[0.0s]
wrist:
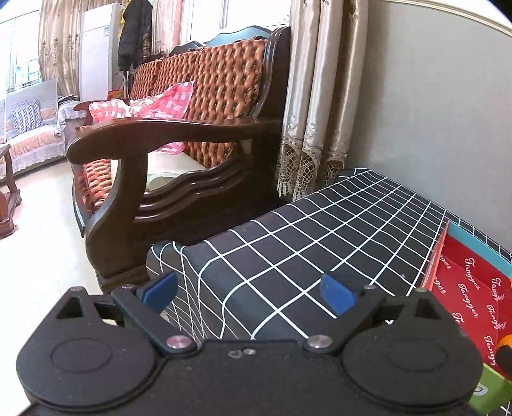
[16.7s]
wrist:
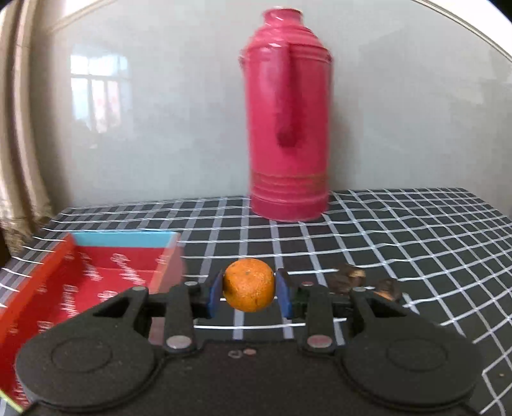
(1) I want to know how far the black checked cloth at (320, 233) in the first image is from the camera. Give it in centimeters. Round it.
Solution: About 31 centimetres.
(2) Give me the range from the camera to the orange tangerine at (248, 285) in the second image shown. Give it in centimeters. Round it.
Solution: About 12 centimetres.
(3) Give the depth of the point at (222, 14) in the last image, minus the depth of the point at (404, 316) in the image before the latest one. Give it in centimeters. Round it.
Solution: 28 centimetres.
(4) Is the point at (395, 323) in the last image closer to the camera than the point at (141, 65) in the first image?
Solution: Yes.
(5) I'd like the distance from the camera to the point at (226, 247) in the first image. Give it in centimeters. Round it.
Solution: About 27 centimetres.
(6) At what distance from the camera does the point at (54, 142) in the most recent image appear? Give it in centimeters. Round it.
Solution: About 44 centimetres.
